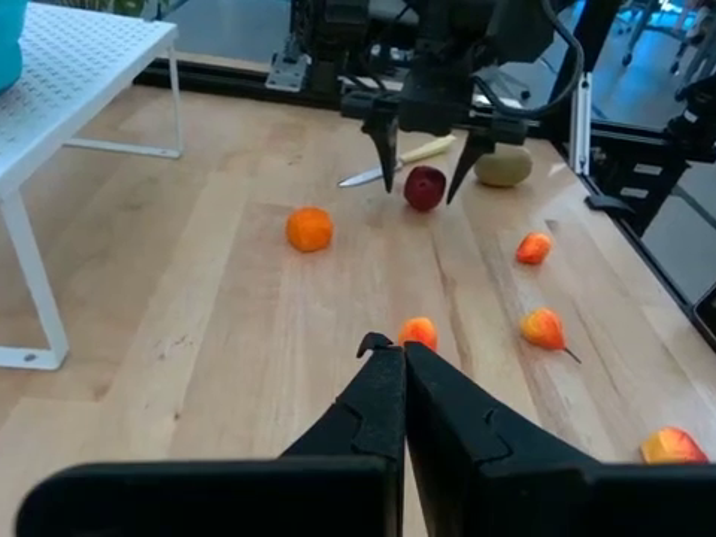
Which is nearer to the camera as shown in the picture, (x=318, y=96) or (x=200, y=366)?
(x=200, y=366)

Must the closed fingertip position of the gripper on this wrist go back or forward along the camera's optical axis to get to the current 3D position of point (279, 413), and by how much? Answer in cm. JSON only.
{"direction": "forward", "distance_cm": 18.9}

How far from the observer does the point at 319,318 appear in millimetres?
371

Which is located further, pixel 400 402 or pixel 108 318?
pixel 108 318

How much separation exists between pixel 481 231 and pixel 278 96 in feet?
1.245

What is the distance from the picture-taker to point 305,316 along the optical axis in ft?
1.210

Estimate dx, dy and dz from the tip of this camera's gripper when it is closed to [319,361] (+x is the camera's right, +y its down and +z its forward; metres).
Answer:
(-0.036, 0.045, 0.228)

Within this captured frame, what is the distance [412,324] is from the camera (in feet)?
1.137

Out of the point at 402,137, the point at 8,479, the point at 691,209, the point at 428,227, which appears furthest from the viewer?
the point at 691,209

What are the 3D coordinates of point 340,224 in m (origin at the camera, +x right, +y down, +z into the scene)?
(-0.017, -0.043, 0.480)

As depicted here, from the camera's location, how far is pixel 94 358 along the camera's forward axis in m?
0.310

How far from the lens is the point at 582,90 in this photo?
689 mm

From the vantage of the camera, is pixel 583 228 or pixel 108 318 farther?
pixel 583 228

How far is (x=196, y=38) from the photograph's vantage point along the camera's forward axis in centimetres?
333.4

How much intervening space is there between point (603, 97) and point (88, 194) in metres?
3.624

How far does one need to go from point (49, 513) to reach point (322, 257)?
0.398 meters

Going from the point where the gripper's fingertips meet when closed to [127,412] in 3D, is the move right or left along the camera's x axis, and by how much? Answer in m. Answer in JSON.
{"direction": "left", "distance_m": 0.146}

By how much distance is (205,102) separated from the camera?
0.672 m

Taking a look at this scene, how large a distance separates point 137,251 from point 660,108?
3850mm

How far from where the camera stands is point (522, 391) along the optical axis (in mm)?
342

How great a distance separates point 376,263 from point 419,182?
0.117 meters

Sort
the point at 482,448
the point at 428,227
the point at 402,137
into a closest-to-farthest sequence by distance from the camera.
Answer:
the point at 482,448
the point at 428,227
the point at 402,137

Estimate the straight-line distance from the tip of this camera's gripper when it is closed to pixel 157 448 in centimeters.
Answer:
21.7

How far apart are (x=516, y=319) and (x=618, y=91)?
3.740 meters

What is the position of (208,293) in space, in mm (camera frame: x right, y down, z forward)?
(-117, 19, 374)

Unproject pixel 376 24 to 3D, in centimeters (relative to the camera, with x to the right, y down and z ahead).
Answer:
(3.8, -49.6, 98.3)

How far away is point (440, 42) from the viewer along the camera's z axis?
422mm
